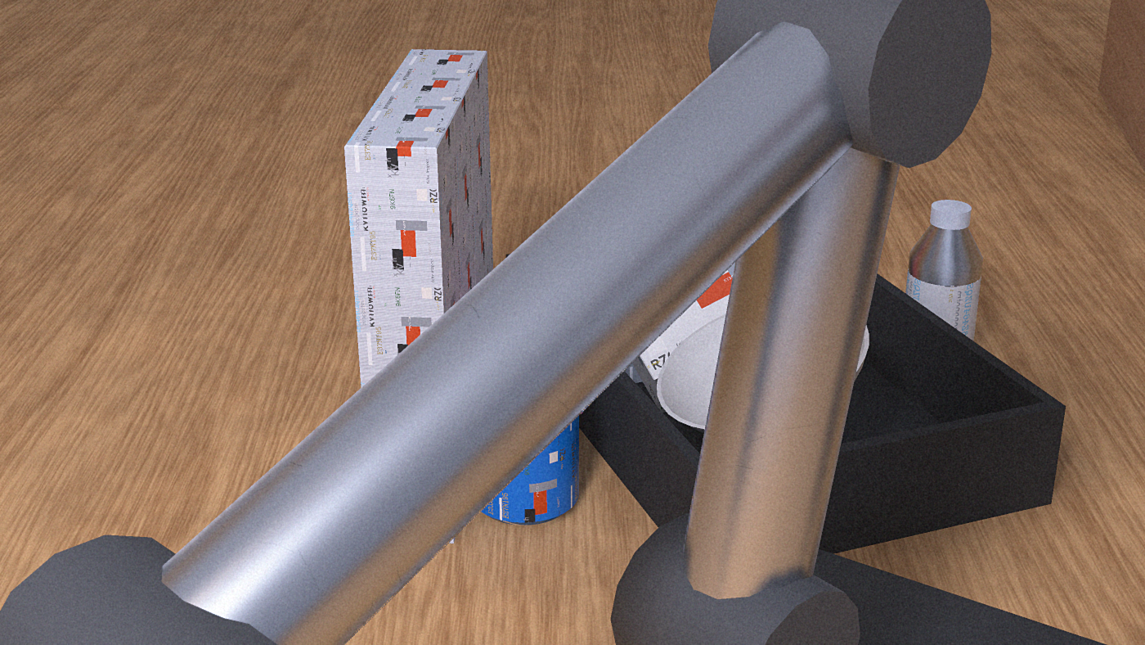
Query: Tell me: the point at (128,322) or the point at (297,111), which is nearer the camera?
Result: Of the point at (128,322) and the point at (297,111), the lower depth value goes to the point at (128,322).
Query: Tell me: the point at (668,462) or the point at (95,308), which is nearer the camera?
Result: Of the point at (668,462) and the point at (95,308), the lower depth value goes to the point at (668,462).
Query: Tell me: the point at (18,575) or the point at (1051,285), which is nearer the camera?
Result: Of the point at (18,575) and the point at (1051,285), the lower depth value goes to the point at (18,575).
Query: What's the depth of the point at (511,239) in this frame? (Unit: m)
Result: The point at (511,239) has a depth from the camera of 1.48 m.
Query: dist the point at (95,308) to the point at (128,322)? (Unit: m)
Result: The distance separating the point at (95,308) and the point at (128,322) is roughly 0.05 m.
